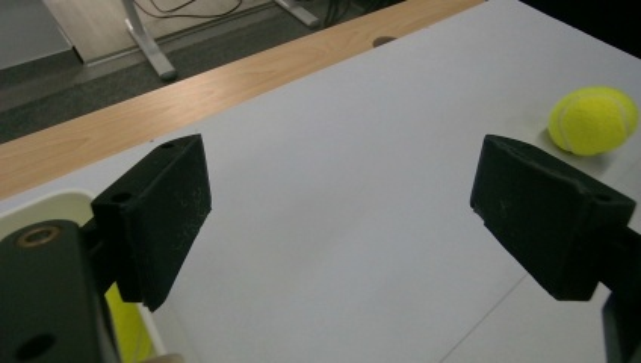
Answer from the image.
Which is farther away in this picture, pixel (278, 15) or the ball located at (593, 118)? pixel (278, 15)
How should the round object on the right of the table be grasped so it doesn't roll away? Gently, from opposite sides
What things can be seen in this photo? A tennis ball, a pale container with something yellow inside, gripper fingers, a white-covered table, and a floor with metal legs and cables behind it.
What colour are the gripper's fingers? Black
